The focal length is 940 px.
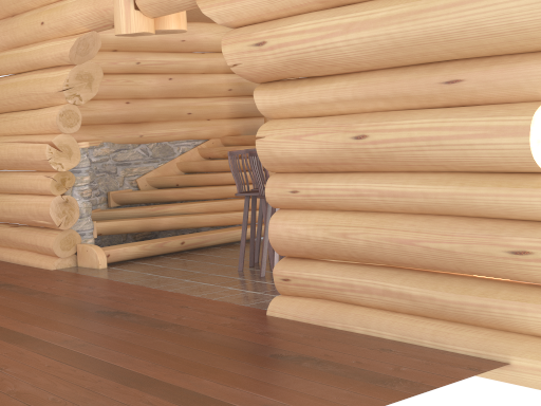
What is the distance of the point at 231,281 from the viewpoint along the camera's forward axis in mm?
9796

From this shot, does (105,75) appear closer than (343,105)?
No

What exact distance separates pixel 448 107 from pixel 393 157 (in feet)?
1.77

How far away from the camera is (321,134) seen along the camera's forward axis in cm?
726

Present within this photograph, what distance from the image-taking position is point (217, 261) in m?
11.3

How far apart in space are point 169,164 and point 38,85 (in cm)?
273

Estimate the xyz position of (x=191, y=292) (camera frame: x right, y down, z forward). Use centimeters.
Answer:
(-76, 86, 934)

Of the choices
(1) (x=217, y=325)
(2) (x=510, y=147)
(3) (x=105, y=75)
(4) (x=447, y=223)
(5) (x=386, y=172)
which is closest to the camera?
(2) (x=510, y=147)

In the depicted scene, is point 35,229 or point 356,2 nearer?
point 356,2

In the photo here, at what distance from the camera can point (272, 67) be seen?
7700 millimetres

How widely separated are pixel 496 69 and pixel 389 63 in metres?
1.00

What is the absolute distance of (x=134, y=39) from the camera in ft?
43.9

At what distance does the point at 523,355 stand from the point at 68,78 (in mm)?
7127

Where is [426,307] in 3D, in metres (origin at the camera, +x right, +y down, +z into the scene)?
(1.09, 0.73, 6.53)

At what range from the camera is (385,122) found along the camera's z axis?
22.0 feet

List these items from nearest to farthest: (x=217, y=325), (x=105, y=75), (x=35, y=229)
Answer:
(x=217, y=325) < (x=35, y=229) < (x=105, y=75)

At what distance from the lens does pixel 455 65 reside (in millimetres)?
6259

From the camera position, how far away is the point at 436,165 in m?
6.37

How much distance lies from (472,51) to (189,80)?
8421 mm

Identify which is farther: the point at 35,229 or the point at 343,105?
the point at 35,229

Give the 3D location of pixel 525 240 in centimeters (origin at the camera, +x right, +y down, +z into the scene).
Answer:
(158, 24, 573)

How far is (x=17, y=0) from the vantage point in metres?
12.0

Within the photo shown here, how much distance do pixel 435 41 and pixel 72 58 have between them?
5894 millimetres
